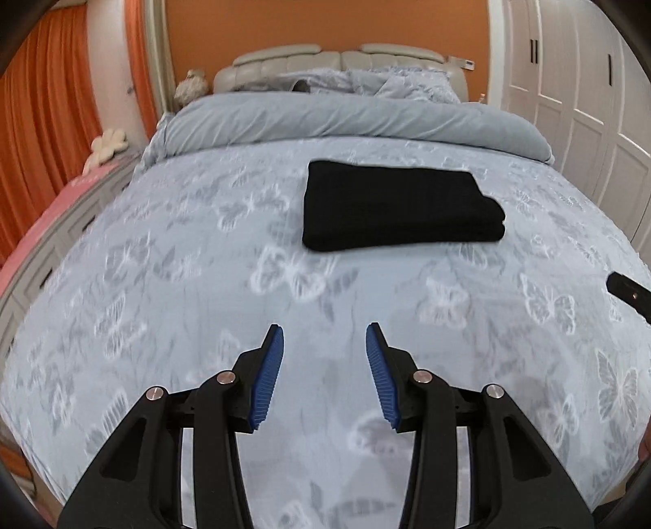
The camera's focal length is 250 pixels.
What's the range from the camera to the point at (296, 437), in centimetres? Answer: It's about 17.7 centimetres away.
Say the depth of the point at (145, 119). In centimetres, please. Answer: Roughly 129.8 centimetres from the viewpoint.
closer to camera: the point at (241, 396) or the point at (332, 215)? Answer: The point at (241, 396) is closest.
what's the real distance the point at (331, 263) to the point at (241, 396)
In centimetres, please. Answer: 26.8 centimetres or so.
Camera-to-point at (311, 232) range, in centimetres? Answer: Somewhere near 32.6 centimetres.
